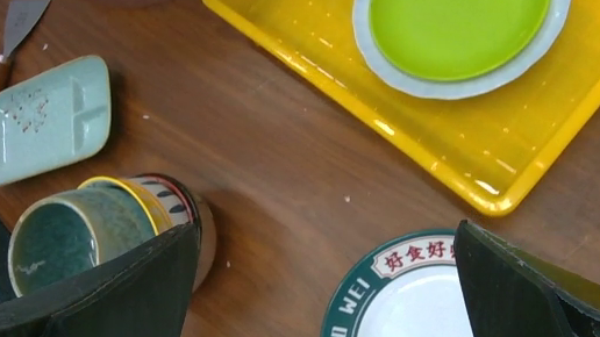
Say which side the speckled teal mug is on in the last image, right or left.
left
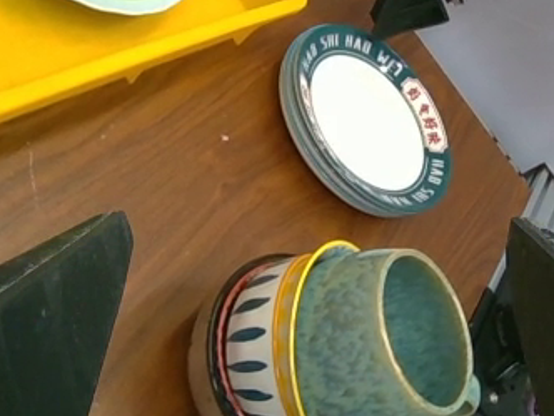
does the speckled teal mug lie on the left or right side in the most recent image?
right
